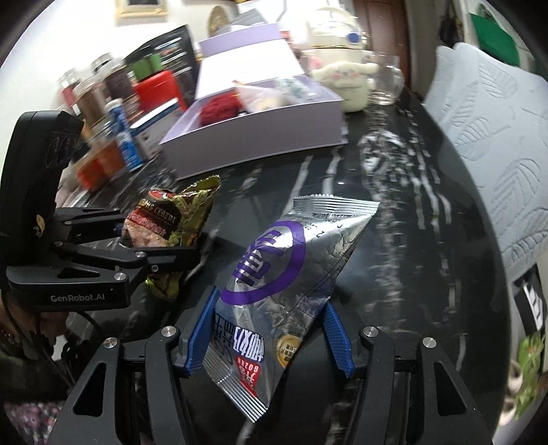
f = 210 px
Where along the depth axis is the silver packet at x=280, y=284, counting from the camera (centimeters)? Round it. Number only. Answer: 9
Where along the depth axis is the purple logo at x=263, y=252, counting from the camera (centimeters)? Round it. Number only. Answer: 10
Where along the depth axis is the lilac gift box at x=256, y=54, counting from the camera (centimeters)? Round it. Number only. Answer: 37
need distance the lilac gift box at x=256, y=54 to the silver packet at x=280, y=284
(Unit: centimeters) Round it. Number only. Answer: 53
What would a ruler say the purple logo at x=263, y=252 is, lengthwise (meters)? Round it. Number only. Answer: 0.05
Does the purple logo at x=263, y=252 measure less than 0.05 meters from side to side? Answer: Yes.
